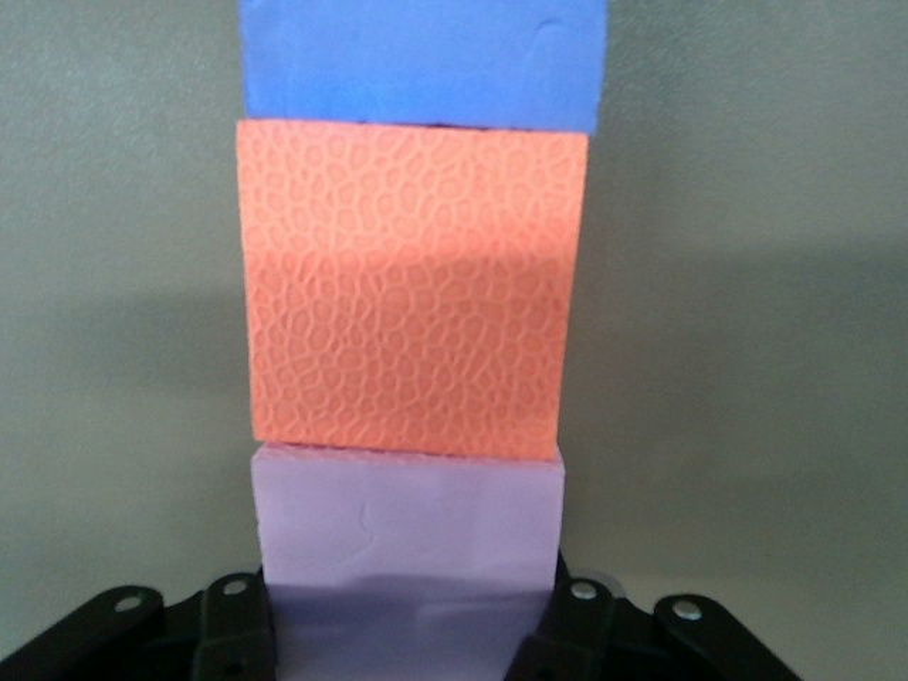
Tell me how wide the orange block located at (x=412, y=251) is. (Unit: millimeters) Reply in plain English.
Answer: The real-world width of the orange block located at (x=412, y=251) is close to 52mm.
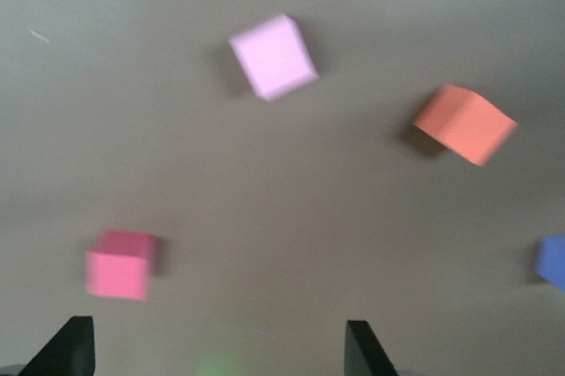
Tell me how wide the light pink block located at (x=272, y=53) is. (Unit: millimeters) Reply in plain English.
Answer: The real-world width of the light pink block located at (x=272, y=53) is close to 64mm.
